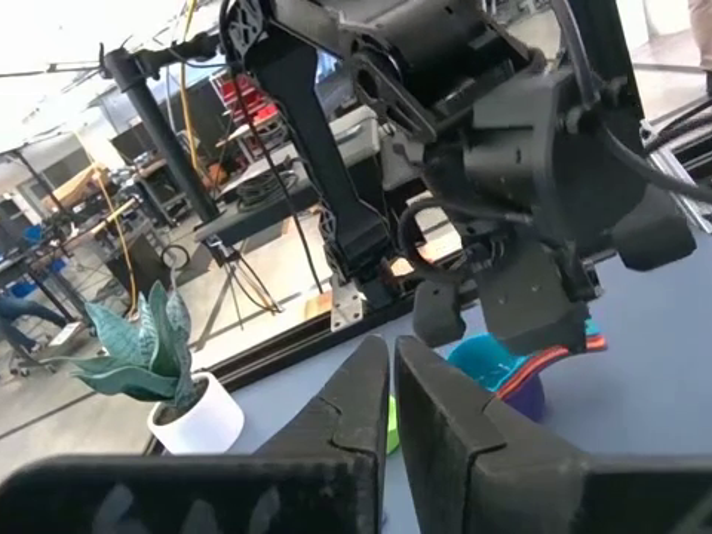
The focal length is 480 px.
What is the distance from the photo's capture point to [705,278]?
46.1 centimetres

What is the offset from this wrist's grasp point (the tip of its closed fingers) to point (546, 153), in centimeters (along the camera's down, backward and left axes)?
(-7.0, -10.3, -7.6)

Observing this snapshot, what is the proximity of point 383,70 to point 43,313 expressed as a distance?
189.46 inches

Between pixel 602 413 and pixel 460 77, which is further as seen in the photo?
pixel 602 413

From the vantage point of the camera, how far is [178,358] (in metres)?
0.553

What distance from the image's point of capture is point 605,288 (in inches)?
20.24

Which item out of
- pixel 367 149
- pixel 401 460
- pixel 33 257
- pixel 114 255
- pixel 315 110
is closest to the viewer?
pixel 401 460

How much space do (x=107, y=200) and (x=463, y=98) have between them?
15.719 feet

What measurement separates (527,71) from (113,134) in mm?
4870

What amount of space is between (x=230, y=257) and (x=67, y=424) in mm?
2666

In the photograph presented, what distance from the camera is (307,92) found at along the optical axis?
1.664 ft

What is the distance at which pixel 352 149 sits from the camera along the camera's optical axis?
1035mm

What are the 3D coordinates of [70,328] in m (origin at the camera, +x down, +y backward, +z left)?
(0.553, -4.236, 2.570)

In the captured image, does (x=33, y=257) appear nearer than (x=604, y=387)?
No

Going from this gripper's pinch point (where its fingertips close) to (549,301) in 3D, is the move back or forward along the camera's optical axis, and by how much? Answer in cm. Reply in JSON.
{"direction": "forward", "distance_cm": 15.9}

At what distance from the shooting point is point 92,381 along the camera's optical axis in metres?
0.494

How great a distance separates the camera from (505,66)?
0.271m

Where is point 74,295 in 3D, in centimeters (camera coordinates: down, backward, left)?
(26.0, -424.1, 253.0)

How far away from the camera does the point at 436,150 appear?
0.283m

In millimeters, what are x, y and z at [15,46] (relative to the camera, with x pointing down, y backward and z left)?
(-1721, -3674, 2660)

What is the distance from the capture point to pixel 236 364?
73.4cm

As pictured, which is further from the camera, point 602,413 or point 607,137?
point 602,413

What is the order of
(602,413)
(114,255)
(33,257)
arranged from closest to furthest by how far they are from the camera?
(602,413)
(33,257)
(114,255)

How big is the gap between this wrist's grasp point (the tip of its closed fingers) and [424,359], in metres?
0.020

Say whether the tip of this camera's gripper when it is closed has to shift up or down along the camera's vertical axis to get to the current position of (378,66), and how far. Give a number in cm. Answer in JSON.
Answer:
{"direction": "up", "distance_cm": 13.3}

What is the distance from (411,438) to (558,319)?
0.204 m

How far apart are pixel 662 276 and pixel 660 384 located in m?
0.149
